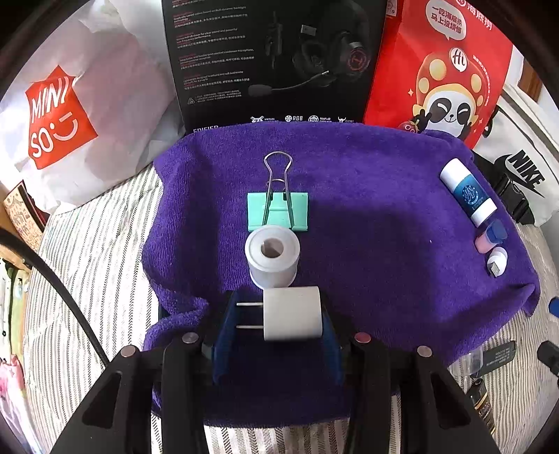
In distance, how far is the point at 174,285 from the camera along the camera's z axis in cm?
9.7

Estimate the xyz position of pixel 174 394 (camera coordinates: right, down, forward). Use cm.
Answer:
(-3.0, 4.6, 4.7)

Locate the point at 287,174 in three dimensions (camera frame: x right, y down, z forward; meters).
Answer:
(0.010, -0.059, 0.180)

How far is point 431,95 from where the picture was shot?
0.155 meters

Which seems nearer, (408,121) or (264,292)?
(264,292)

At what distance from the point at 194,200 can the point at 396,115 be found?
0.765ft

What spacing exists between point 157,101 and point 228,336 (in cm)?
21.7

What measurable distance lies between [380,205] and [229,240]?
12.6 cm

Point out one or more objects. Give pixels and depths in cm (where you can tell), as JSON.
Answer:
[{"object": "grey tape roll", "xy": [273, 257], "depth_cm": 11.4}, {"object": "mint binder clip", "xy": [278, 210], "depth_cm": 14.3}, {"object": "red panda bag", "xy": [440, 70]}, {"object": "purple towel", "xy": [384, 279], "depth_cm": 13.3}, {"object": "white Miniso bag", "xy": [80, 105]}, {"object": "black headset box", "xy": [273, 59], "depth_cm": 14.7}]

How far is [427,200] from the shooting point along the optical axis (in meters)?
0.173

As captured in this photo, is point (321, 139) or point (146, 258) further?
point (321, 139)

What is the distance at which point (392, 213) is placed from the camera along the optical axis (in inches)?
6.37

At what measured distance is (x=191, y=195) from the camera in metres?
0.137

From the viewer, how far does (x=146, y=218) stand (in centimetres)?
16.5

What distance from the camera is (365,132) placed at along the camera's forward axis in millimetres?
178

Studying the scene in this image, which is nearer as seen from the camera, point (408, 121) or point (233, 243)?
point (233, 243)

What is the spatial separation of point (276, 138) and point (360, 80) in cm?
12.1

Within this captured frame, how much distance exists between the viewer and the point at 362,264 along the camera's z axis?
13.8 centimetres
